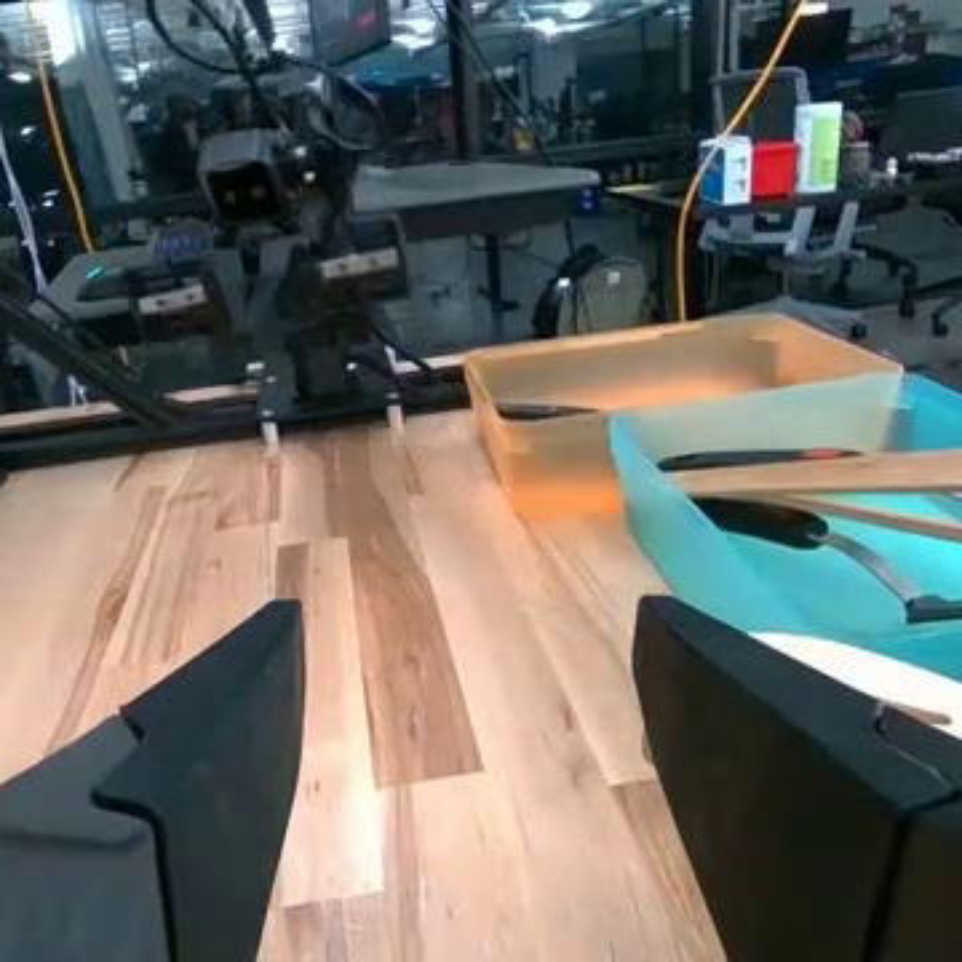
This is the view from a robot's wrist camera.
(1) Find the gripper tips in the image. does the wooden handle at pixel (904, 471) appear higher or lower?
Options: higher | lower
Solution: higher
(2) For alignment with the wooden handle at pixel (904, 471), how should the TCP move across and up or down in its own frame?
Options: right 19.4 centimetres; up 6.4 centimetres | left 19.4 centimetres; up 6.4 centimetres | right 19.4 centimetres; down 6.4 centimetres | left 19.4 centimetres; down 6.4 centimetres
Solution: right 19.4 centimetres; down 6.4 centimetres
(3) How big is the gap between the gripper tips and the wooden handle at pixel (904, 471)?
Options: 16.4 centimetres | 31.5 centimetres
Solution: 31.5 centimetres
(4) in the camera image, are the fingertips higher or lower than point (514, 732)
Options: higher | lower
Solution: higher
